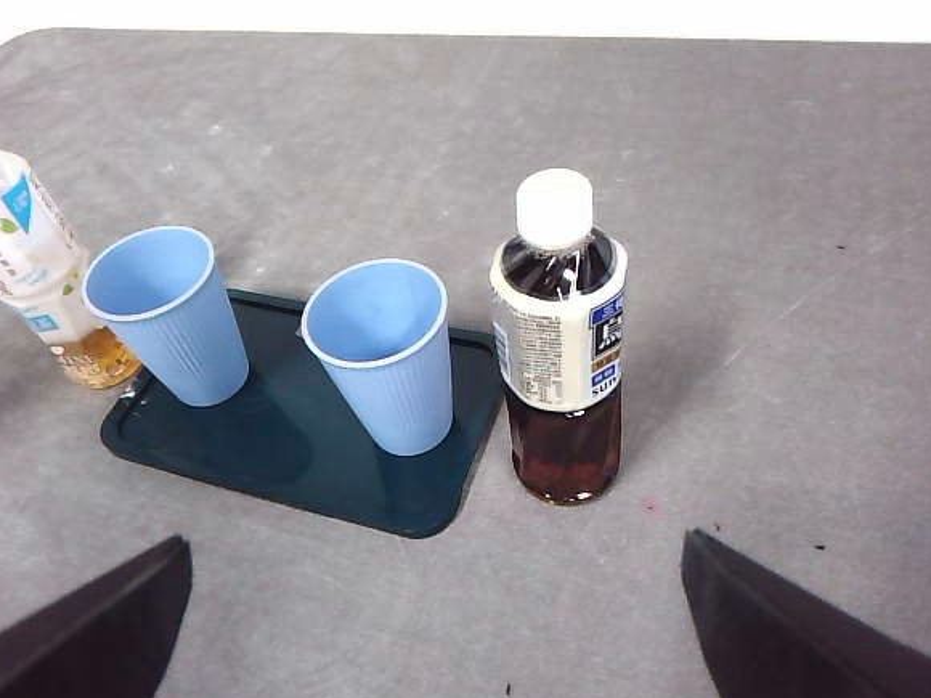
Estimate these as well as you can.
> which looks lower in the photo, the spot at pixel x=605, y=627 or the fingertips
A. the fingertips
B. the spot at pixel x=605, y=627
B
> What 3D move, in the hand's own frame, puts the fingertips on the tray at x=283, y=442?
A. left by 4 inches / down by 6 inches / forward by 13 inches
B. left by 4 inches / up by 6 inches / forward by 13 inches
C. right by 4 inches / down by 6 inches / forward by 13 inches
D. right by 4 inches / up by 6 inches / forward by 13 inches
A
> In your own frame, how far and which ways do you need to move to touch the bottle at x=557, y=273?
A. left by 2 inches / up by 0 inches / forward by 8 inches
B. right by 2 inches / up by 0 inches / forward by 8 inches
B
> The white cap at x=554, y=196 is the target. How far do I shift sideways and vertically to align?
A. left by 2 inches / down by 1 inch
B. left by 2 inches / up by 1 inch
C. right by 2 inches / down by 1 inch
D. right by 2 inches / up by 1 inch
D
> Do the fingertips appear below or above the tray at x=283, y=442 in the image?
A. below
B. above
A
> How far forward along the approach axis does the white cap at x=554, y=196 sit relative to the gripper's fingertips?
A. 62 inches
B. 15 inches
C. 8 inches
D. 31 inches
C
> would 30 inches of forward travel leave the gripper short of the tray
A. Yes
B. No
B
